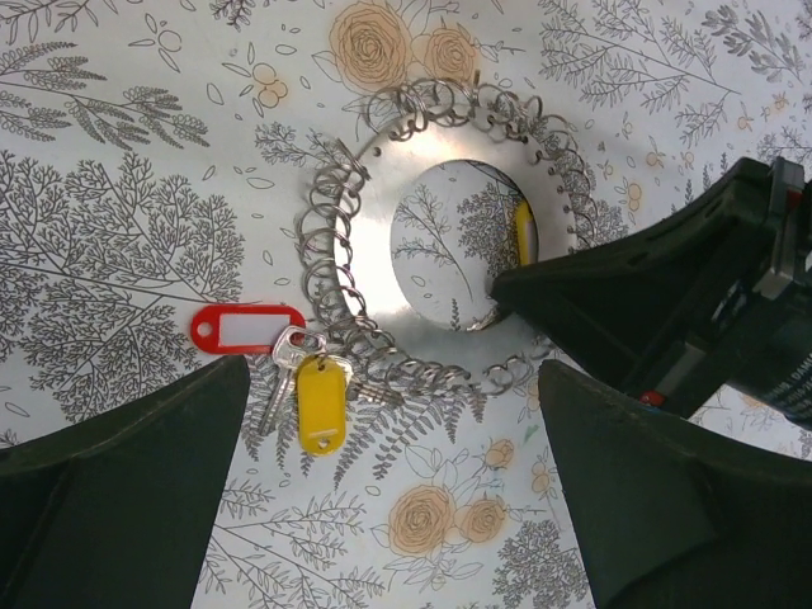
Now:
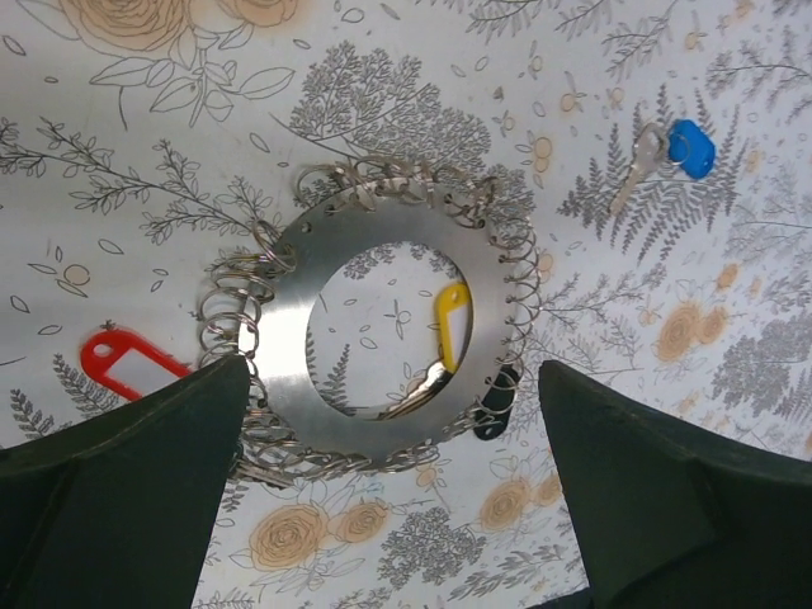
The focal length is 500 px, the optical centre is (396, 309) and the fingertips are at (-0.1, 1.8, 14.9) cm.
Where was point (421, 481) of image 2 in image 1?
[536, 486]
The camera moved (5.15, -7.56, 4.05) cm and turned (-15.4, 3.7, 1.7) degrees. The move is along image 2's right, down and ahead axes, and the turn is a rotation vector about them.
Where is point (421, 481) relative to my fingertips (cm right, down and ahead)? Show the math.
Same point in image 1: (536, 486)
Lens distortion: small
Without the rotation = (536, 486) rotated by (15.4, -3.7, -1.7) degrees = (498, 340)
Disparity in y = 340 - 481 = -141 px
Pixels from centre = 340 - 309 = 31 px
Depth = (focal length * move down - pixels from centre * move ahead) / disparity = (500 * (-7.56) - 31 * 4.05) / (-141) = (-3780 - 125.55) / (-141) = -3905.55 / (-141) = 27.7 cm
Right of the camera = (x - centre x) * depth / focal length = (421 - 396) * 27.7 / 500 = 1.4 cm
Down from the camera = (y - centre y) * depth / focal length = (481 - 309) * 27.7 / 500 = 9.5 cm
From the fingertips = (right, down, depth) - fingertips = (1.4, 9.5, 27.7) - (-0.1, 1.8, 14.9) = (1.5, 7.7, 12.8) cm
Between the fingers? no
